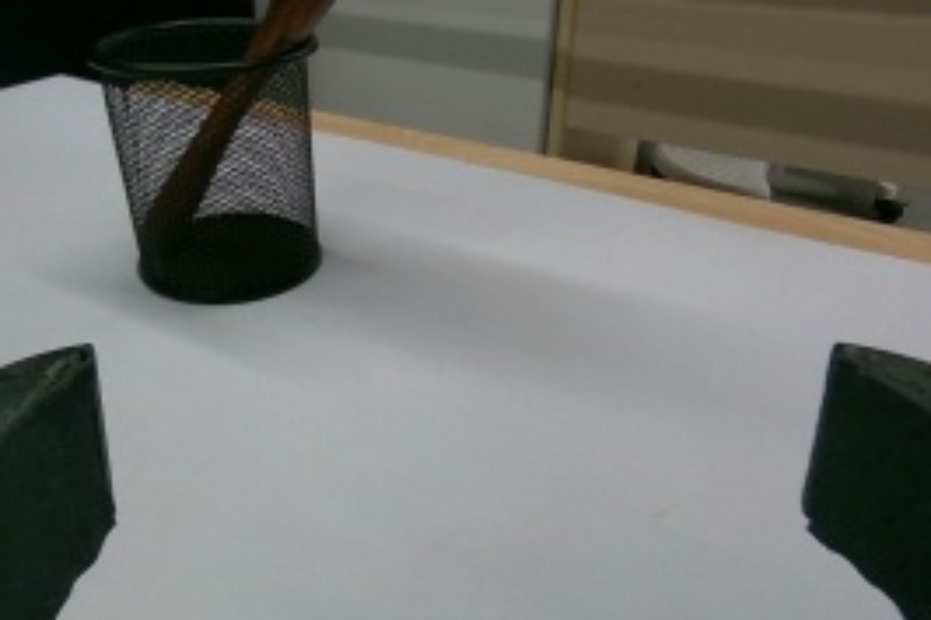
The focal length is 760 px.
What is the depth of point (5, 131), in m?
0.53
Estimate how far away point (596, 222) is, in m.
0.39
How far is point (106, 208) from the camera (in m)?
0.41
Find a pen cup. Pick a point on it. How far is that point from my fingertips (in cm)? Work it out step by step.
Where the fingertips would meet: at (449, 369), depth: about 11.2 cm
Pen cup: at (229, 243), depth: about 30.6 cm
Forward = object depth - fingertip depth = 30.6 - 11.2 = 19.4 cm
Right of the fingertips: about -7.3 cm
Down from the fingertips: about -3.9 cm
Total distance = sqrt(forward^2 + right^2 + down^2) = sqrt(19.4^2 + (-7.3)^2 + (-3.9)^2) = 21.1 cm
